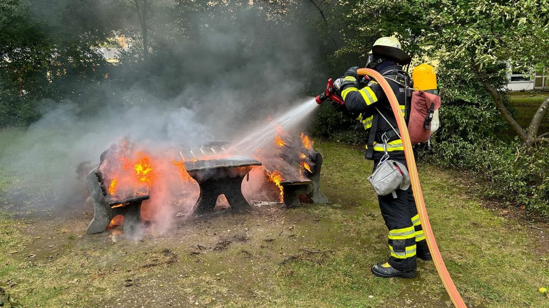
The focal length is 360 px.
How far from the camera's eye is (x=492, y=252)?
12.4 ft

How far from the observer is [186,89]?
32.6 feet

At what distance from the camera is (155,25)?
9.99 meters

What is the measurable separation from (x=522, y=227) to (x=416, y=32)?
14.0 ft

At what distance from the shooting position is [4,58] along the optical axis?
9.50 metres

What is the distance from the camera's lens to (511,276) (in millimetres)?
3355

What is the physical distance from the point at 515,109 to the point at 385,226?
5239 mm

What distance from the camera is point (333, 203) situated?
5.20 meters

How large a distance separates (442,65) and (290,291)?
17.4 ft

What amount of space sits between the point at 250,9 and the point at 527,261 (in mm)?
8486

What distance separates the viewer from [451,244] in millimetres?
3957

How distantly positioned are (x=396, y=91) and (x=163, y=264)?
278cm

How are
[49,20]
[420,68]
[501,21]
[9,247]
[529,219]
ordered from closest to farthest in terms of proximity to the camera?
1. [420,68]
2. [9,247]
3. [529,219]
4. [501,21]
5. [49,20]

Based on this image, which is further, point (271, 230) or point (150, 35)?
point (150, 35)

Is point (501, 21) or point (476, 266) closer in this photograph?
point (476, 266)

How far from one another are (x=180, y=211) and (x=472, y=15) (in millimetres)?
5399

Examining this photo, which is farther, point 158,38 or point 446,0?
point 158,38

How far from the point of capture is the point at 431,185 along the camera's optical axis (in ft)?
19.6

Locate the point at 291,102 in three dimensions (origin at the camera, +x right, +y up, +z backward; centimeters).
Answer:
(47, 146, -1011)

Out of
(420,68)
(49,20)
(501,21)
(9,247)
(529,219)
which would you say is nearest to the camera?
(420,68)

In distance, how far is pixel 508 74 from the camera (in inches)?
228

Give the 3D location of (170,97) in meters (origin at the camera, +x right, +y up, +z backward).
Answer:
(-2.82, 1.53, -9.77)

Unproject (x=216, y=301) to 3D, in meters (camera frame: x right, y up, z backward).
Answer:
(-0.48, -1.23, -3.00)
